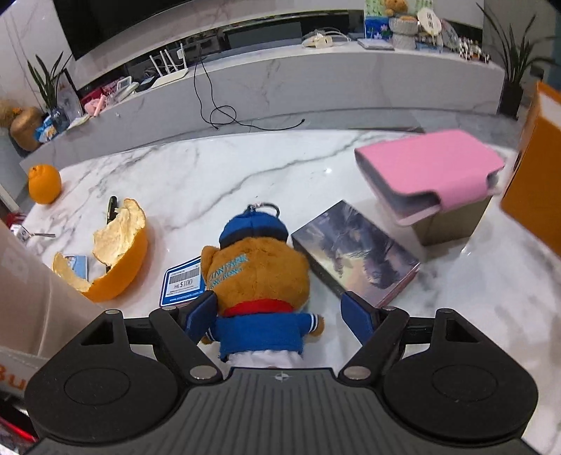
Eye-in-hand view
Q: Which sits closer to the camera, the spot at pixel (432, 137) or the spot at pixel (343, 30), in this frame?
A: The spot at pixel (432, 137)
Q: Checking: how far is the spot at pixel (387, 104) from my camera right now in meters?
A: 1.107 m
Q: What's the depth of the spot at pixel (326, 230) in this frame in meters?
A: 0.198 m
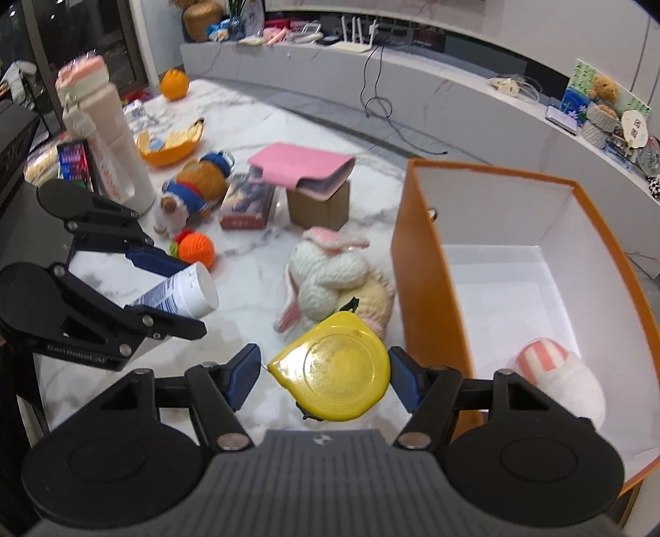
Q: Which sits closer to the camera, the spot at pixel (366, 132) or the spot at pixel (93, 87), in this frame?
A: The spot at pixel (93, 87)
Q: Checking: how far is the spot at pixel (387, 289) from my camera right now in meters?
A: 0.249 m
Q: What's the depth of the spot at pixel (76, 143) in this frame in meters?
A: 0.253 m
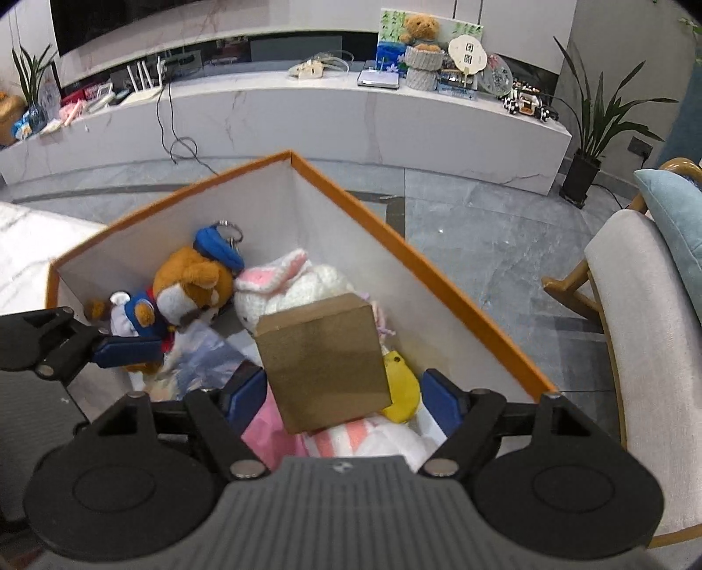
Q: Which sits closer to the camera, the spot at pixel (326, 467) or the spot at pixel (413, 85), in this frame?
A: The spot at pixel (326, 467)
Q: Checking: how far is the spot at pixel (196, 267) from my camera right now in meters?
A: 0.225 m
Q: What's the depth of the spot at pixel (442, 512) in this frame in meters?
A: 0.045 m
